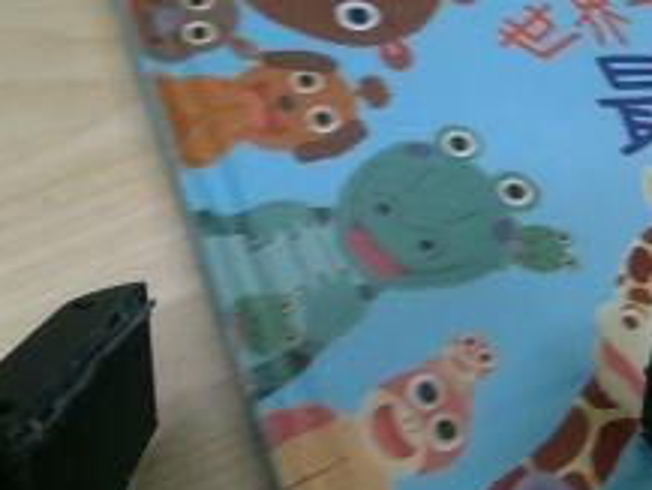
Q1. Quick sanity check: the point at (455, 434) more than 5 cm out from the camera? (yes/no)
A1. Yes.

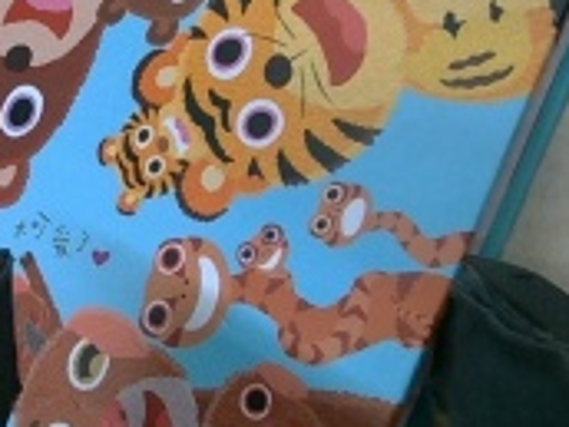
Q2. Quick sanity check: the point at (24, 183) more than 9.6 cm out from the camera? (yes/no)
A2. Yes.

